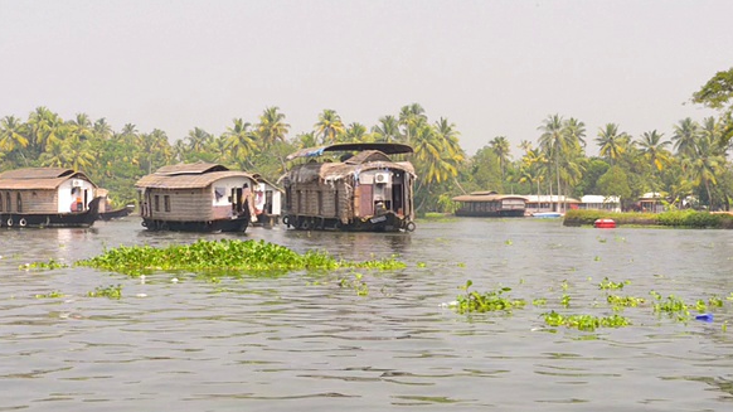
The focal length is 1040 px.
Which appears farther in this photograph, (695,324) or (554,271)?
(554,271)

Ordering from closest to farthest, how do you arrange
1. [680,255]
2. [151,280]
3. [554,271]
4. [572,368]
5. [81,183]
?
[572,368] → [151,280] → [554,271] → [680,255] → [81,183]

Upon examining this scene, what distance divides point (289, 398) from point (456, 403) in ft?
4.95

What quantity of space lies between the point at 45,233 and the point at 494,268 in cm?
3713

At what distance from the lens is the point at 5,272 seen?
26217mm

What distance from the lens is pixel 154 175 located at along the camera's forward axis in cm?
7148

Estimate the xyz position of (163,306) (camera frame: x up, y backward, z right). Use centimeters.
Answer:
(-169, -1742, -342)

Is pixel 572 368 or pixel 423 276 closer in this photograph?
pixel 572 368

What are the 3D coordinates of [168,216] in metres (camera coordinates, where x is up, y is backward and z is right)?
(-0.64, -65.76, -12.58)

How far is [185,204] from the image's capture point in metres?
63.4

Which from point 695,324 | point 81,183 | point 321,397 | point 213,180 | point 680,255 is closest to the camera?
point 321,397

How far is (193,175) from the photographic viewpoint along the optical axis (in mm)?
65095

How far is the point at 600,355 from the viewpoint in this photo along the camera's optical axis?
39.7 feet

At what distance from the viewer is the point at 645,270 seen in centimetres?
2926

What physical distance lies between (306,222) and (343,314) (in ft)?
171

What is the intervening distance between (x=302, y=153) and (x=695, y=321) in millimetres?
57044

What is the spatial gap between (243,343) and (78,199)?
63.5 meters

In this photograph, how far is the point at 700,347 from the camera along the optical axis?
1294 cm

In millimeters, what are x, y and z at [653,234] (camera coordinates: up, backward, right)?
(-1708, -61537, 16892)

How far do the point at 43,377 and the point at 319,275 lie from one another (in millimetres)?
14741

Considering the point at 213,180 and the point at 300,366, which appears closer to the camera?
the point at 300,366

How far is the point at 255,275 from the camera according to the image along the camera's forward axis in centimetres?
2464

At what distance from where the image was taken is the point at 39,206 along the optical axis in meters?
72.1
